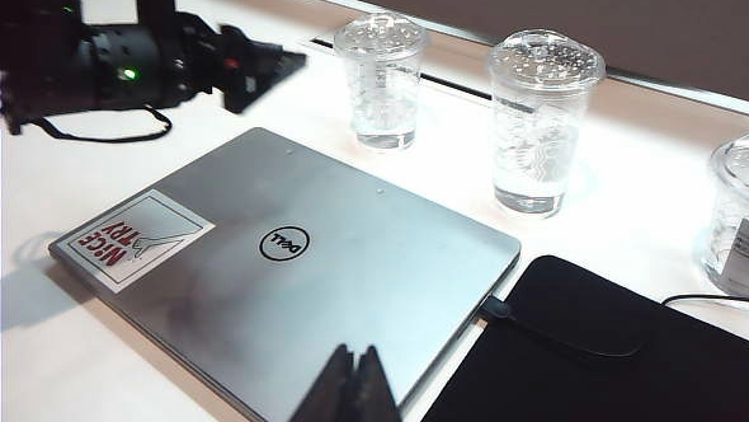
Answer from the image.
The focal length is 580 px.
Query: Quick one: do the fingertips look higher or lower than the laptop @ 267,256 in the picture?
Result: Lower.
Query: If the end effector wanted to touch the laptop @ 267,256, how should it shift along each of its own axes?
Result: Left 4.5 inches; down 9.3 inches; forward 11.2 inches.
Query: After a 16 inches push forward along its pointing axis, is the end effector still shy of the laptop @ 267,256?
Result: No.
